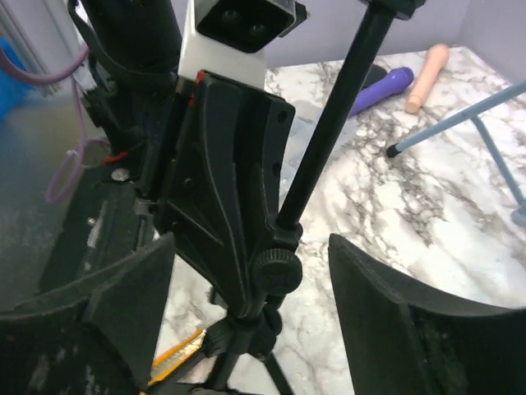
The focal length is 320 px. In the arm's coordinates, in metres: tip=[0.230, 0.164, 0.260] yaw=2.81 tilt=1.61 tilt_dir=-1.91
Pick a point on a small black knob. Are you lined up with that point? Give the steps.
Small black knob: pixel (278, 271)
Spot straight below the gripper: (254, 251)
Gap right in the picture ≈ 0.011 m
Gap up in the picture ≈ -0.017 m
Picture right, in the arm's axes = (cos(yaw), sin(yaw)) = (cos(2.81), sin(2.81)) = (-0.946, 0.326)
Picture up, in the arm's axes = (-sin(yaw), cos(yaw)) = (-0.326, -0.946)
Move = gap right · picture right + gap up · picture up = 0.011 · (-0.946, 0.326) + (-0.017) · (-0.326, -0.946) = (-0.005, 0.020) m
New position = tip + move = (0.230, 0.164) + (-0.005, 0.020) = (0.225, 0.184) m
Length of the move = √((-0.005)² + 0.020²) = 0.021 m
Lined up (within 0.02 m)? 0.021 ≥ 0.02, so no
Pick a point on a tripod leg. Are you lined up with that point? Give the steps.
Tripod leg: pixel (273, 366)
Spot straight below the gripper: (254, 251)
Gap right in the picture ≈ 0.005 m
Gap up in the picture ≈ -0.030 m
Picture right, in the arm's axes = (cos(yaw), sin(yaw)) = (cos(2.81), sin(2.81)) = (-0.946, 0.326)
Picture up, in the arm's axes = (-sin(yaw), cos(yaw)) = (-0.326, -0.946)
Move = gap right · picture right + gap up · picture up = 0.005 · (-0.946, 0.326) + (-0.030) · (-0.326, -0.946) = (0.005, 0.030) m
New position = tip + move = (0.230, 0.164) + (0.005, 0.030) = (0.235, 0.194) m
Length of the move = √(0.005² + 0.030²) = 0.030 m
Lined up (within 0.02 m)? 0.030 ≥ 0.02, so no
